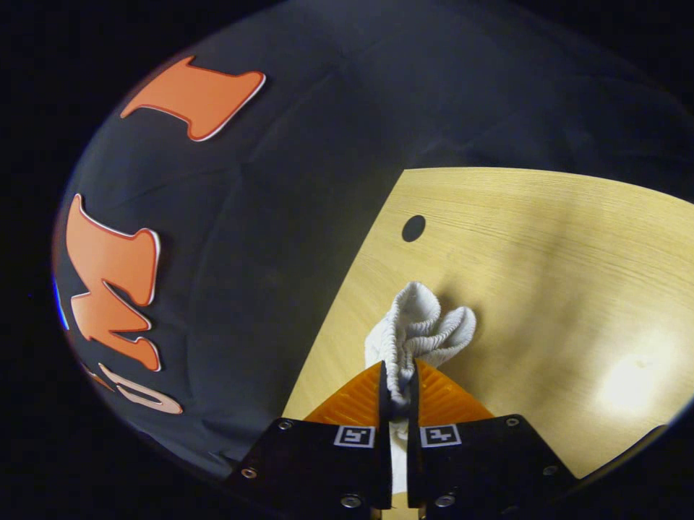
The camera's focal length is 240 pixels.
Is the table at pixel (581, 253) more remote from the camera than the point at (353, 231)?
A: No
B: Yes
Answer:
A
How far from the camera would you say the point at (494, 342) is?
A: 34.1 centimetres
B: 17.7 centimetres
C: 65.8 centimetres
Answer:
B
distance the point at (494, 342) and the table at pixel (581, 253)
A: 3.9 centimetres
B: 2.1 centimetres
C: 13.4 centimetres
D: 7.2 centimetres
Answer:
C
